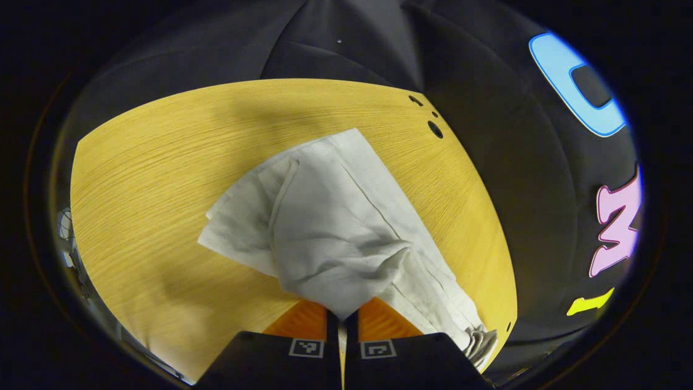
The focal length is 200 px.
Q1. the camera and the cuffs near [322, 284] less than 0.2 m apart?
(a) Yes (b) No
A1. a

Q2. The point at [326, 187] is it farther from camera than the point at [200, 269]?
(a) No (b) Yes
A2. b

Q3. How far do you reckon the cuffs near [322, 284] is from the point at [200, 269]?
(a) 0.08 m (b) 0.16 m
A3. a

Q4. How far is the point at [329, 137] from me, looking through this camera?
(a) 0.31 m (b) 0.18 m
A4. b

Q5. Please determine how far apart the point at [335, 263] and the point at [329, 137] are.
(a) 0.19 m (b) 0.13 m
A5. b

